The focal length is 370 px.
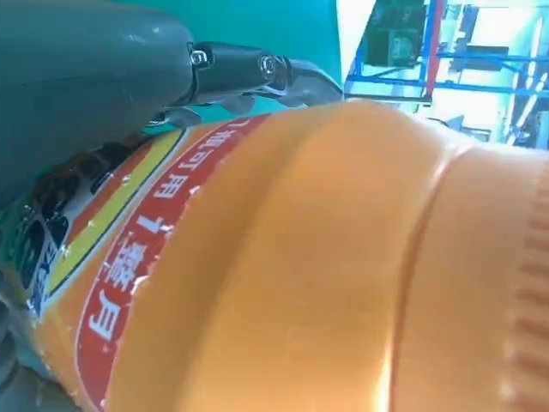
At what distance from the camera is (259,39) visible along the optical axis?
599mm

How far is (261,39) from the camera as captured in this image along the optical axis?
1.978 feet

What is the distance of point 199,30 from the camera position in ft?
1.488

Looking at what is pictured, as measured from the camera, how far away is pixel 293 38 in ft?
2.369

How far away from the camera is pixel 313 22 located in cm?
79.5
